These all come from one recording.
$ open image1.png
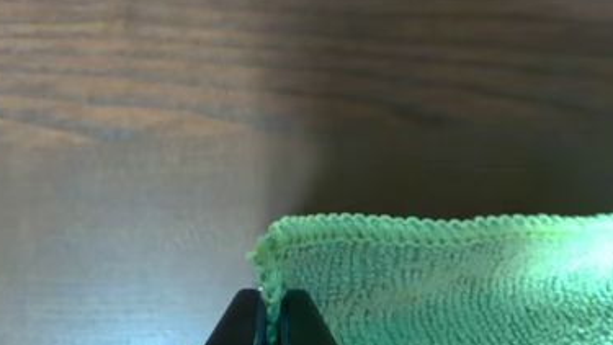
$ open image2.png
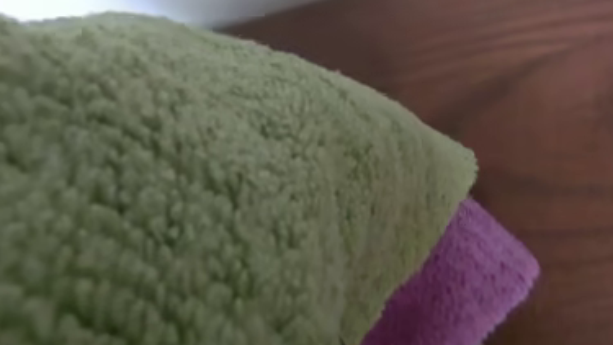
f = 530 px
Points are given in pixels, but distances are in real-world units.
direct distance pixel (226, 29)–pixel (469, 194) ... 16 centimeters
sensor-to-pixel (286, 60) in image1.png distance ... 30 centimeters
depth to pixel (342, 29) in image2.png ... 28 centimeters
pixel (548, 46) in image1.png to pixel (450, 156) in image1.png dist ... 9 centimeters
